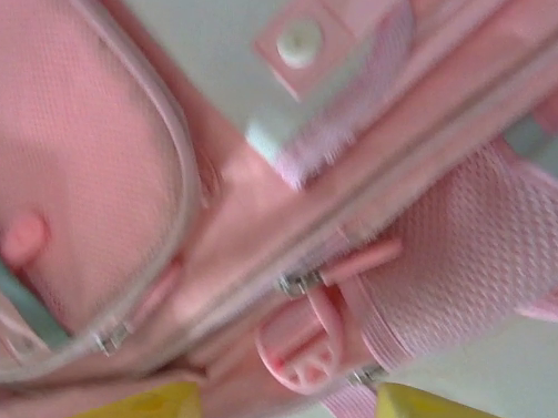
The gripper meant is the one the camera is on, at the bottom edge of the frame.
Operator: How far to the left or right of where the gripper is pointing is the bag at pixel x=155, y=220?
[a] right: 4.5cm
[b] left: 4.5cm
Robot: b
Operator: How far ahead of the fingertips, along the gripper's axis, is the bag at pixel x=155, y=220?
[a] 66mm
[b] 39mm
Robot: a
